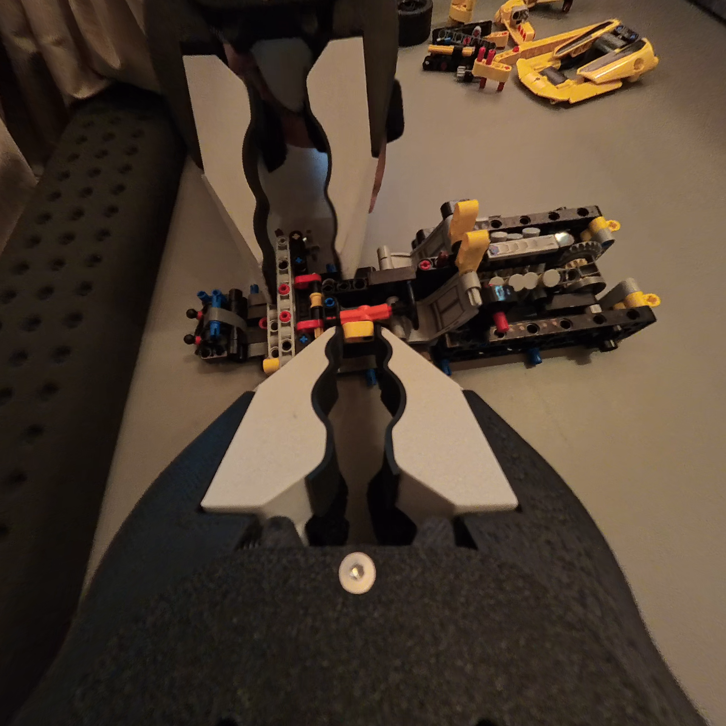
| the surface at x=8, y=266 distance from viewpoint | 191 millimeters. |
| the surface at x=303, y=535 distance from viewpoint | 137 millimeters. |
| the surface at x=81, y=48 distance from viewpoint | 252 millimeters. |
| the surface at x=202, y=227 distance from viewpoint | 224 millimeters. |
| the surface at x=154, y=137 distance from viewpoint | 239 millimeters. |
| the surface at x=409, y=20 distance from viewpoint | 286 millimeters. |
